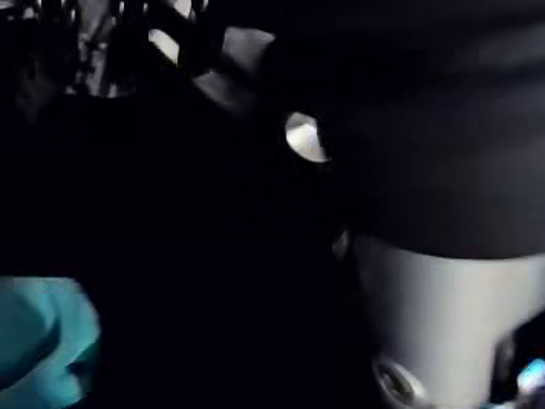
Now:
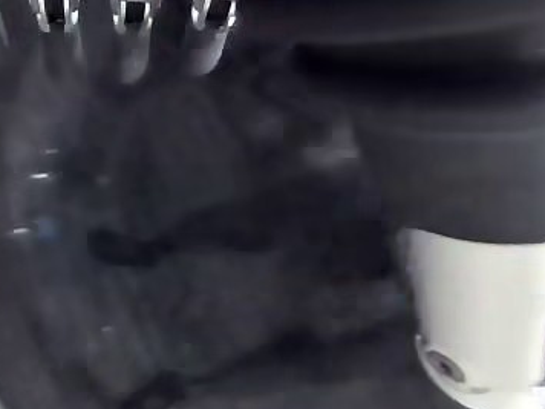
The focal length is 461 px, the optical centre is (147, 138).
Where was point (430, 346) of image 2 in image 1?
on the gripper
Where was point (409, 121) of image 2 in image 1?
on the gripper
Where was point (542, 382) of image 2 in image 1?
on the gripper
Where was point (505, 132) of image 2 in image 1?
on the gripper
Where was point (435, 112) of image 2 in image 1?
on the gripper
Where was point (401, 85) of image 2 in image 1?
on the gripper
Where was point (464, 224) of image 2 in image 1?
on the gripper
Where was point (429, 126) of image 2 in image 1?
on the gripper
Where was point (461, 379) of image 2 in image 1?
on the gripper
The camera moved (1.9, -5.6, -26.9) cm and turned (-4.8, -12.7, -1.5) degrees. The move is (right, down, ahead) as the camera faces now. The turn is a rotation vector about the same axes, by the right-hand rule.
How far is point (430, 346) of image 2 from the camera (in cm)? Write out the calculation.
Match in image 1: it moves with the camera, so can't triangulate
Estimated depth ≈ 10.6 cm
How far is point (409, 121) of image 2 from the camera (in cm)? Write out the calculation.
Match in image 1: it moves with the camera, so can't triangulate
Estimated depth ≈ 6.5 cm
